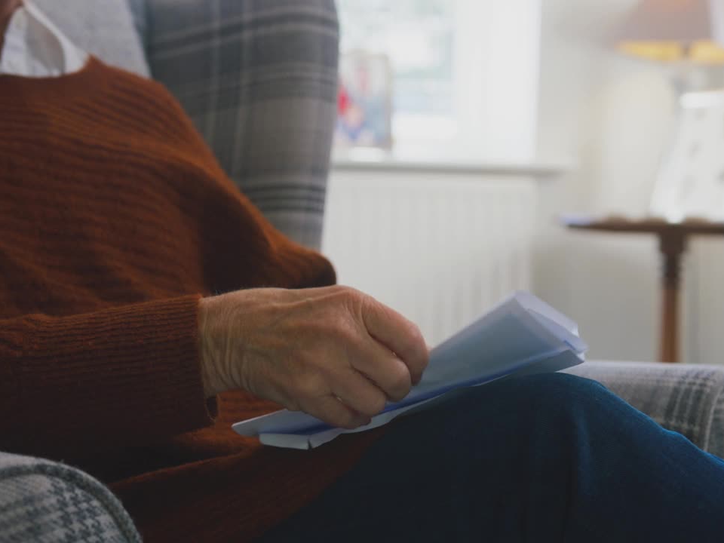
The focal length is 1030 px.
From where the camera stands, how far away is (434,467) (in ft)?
2.13

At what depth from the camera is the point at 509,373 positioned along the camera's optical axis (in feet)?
2.27

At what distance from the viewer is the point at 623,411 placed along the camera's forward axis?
645 mm

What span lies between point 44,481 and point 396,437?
258 millimetres

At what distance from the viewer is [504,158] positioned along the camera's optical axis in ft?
8.41

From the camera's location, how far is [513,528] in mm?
628

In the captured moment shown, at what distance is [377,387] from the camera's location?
2.17 ft

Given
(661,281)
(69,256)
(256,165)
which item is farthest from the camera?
(661,281)

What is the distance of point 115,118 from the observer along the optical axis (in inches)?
42.1

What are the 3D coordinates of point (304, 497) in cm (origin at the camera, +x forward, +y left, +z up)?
(71, 4, -16)

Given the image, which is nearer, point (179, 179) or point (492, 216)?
point (179, 179)

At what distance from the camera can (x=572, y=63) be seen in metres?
2.45

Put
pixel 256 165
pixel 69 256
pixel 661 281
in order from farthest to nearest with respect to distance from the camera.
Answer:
1. pixel 661 281
2. pixel 256 165
3. pixel 69 256

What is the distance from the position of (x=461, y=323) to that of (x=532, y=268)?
229 millimetres

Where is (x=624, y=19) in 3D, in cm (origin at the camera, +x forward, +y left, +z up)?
(219, -56, 54)

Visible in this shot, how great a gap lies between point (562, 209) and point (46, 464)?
82.4 inches

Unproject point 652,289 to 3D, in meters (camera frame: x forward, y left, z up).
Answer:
(2.48, -0.71, -0.04)

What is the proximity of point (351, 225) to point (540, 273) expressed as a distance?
1.66ft

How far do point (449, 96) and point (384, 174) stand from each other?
1.47ft

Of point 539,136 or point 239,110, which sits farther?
point 539,136

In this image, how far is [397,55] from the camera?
8.52 feet

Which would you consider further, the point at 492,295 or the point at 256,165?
the point at 492,295

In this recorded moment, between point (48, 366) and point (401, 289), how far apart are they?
170 cm
